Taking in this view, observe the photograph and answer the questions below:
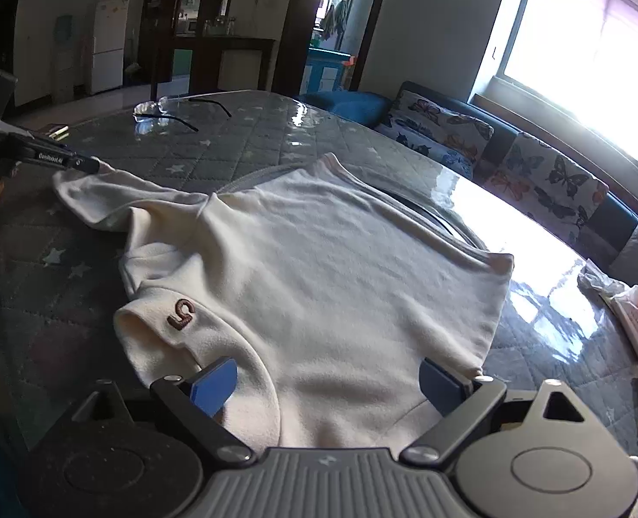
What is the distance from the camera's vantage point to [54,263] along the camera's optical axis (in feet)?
0.712

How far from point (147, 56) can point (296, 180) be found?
4.473 meters

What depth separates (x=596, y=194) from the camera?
1.228m

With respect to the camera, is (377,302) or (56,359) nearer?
(56,359)

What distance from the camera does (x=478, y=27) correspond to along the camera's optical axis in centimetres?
144.5

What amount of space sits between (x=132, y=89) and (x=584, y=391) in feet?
15.601

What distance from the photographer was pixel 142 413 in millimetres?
69

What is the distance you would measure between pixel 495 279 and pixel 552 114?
2.446 meters

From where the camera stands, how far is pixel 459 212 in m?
0.442

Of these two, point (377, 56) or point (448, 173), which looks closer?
point (448, 173)

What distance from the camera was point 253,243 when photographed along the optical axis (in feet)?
0.935

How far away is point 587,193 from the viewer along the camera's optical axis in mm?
1256

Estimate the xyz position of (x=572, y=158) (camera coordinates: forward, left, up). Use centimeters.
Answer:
(157.2, -167.1, 71.1)

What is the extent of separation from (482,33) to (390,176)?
185.6 cm

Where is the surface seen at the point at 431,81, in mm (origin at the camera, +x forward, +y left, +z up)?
(1791, -720, 1176)

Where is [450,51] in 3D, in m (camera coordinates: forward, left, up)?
(1.631, -0.826, 1.356)

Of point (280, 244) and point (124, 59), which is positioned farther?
point (124, 59)

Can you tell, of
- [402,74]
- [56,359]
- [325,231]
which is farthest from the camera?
[402,74]

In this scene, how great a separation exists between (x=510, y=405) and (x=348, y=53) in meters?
4.169

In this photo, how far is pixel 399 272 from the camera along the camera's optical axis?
0.299 metres

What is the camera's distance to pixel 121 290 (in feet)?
0.705

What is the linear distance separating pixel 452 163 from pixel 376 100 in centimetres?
58.4

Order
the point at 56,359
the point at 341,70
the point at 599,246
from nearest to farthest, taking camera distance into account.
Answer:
the point at 56,359 < the point at 599,246 < the point at 341,70
